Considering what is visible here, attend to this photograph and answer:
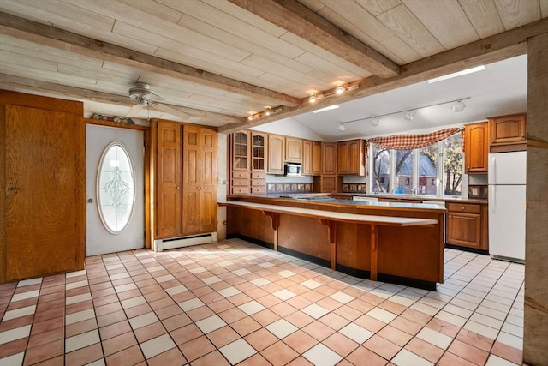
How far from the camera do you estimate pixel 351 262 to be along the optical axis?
3.45 m

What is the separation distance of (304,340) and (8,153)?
3900mm

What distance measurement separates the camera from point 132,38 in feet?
6.73

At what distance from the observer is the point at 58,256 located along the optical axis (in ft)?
11.1

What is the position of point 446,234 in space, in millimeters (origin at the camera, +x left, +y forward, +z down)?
(-3324, 5000, 990)

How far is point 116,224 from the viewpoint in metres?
4.54

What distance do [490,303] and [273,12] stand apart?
133 inches

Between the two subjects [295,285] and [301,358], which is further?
[295,285]

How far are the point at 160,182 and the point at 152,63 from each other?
8.81 ft

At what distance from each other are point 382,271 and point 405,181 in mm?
3763

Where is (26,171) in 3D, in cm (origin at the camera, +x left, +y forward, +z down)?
(303, 319, -14)

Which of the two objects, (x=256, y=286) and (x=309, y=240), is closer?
(x=256, y=286)

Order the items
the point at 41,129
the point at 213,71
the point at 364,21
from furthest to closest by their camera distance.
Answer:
the point at 41,129 → the point at 213,71 → the point at 364,21

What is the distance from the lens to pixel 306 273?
11.5 ft

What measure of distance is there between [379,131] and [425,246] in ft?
12.9

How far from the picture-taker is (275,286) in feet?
10.1

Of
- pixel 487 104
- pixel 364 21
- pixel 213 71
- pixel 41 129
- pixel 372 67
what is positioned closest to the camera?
pixel 364 21

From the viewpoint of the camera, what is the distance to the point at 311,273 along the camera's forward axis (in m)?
3.51

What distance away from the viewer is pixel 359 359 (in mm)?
1824

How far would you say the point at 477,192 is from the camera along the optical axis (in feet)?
16.3

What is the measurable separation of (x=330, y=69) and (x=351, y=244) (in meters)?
2.18

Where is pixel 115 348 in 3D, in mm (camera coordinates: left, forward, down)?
(1191, 1946, 1239)
